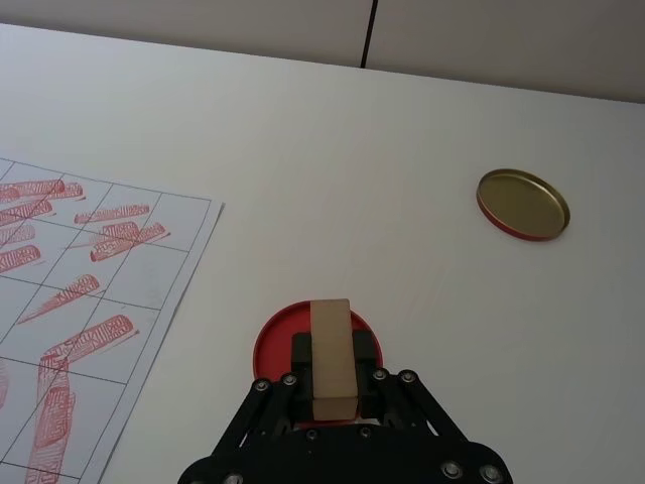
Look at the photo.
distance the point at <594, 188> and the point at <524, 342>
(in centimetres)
17.1 cm or so.
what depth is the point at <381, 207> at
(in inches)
The point at <381, 207> sits about 10.8 in away.
